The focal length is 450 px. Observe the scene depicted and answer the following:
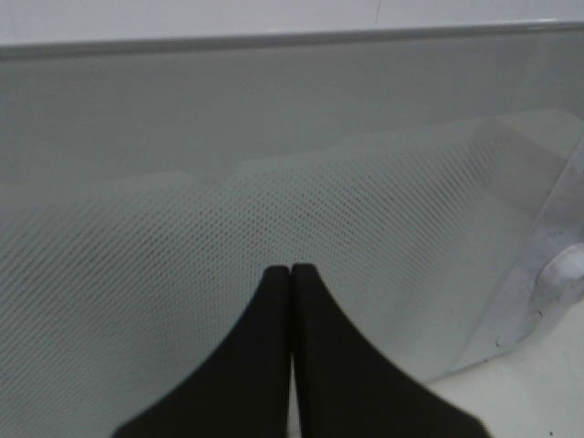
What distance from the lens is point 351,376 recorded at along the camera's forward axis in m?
0.07

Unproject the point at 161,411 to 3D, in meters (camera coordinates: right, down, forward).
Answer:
(-0.018, 0.029, 0.062)

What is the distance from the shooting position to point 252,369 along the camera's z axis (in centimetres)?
7.3

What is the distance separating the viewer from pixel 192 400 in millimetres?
64

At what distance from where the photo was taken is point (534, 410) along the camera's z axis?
0.31 metres

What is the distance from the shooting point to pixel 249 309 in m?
0.09

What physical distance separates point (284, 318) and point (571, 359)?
0.35m

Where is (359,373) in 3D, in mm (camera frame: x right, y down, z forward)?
(11, 27, 71)

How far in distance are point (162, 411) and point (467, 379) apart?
0.32 m

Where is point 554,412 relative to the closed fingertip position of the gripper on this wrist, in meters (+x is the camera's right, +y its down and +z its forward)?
(0.180, 0.114, 0.189)

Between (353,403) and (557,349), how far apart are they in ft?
1.18

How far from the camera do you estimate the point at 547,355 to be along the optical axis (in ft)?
1.14

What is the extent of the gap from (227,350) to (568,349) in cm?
36.6

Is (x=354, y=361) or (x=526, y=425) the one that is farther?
(x=526, y=425)

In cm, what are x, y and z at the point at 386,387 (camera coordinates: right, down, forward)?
(1.4, 2.8, 6.7)

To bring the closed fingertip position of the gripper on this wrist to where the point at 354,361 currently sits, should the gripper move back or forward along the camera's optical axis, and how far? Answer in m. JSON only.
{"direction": "back", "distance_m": 0.046}

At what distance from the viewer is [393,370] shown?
7.3 cm

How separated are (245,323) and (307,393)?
0.02 metres

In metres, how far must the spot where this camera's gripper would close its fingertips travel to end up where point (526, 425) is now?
0.27

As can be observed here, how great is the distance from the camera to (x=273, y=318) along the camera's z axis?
0.09 m

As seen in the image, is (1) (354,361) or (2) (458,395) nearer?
(1) (354,361)

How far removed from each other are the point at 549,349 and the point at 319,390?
0.36 m

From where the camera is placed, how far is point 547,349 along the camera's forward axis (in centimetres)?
35.0
